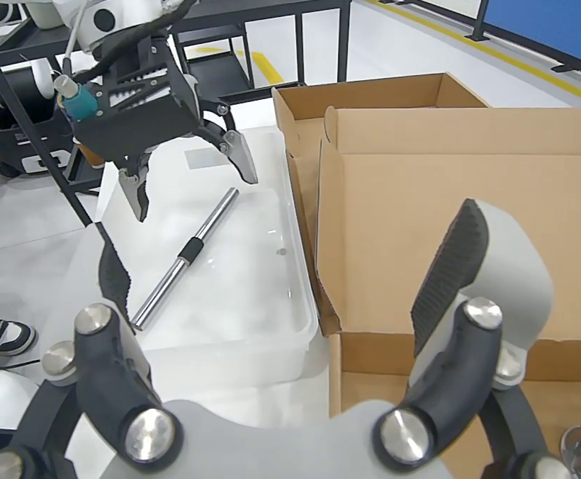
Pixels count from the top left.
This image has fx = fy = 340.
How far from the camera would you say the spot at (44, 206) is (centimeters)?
139.8 centimetres

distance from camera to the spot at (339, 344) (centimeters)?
26.8 centimetres

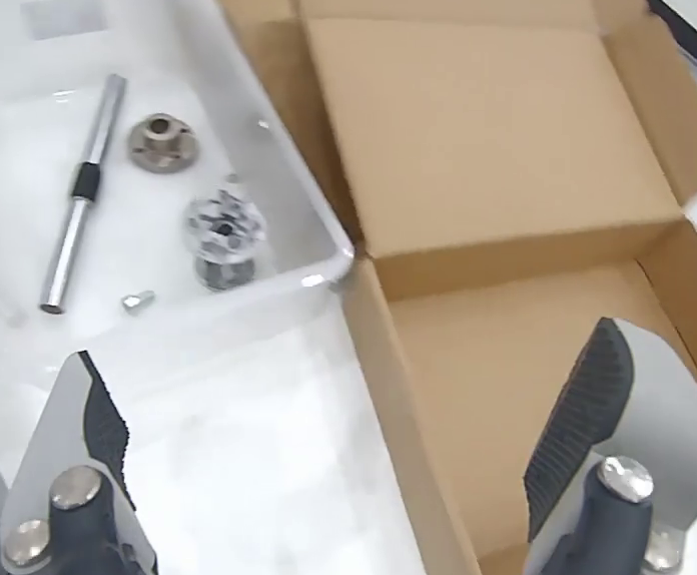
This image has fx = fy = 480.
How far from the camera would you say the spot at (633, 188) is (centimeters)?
40.1 centimetres

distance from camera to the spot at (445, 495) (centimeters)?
25.5 centimetres

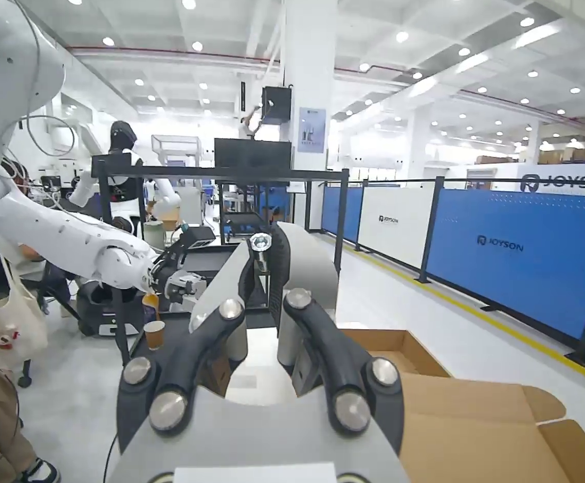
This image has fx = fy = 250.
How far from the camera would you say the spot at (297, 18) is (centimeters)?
227.0 centimetres

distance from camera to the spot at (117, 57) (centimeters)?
358.1 centimetres

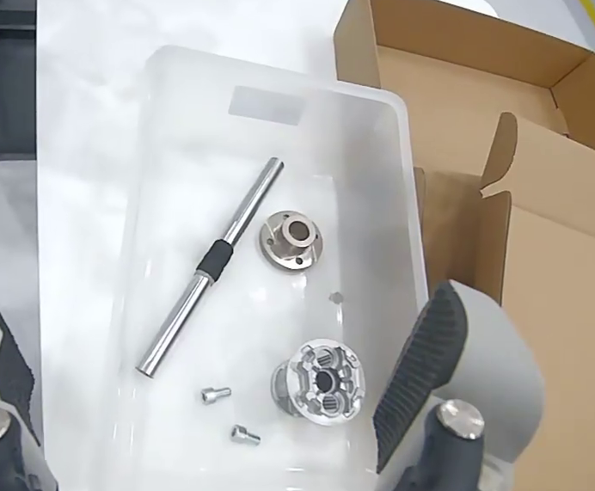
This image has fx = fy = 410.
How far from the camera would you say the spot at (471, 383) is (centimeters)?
8.3 centimetres

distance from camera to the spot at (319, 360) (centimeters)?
28.2 centimetres

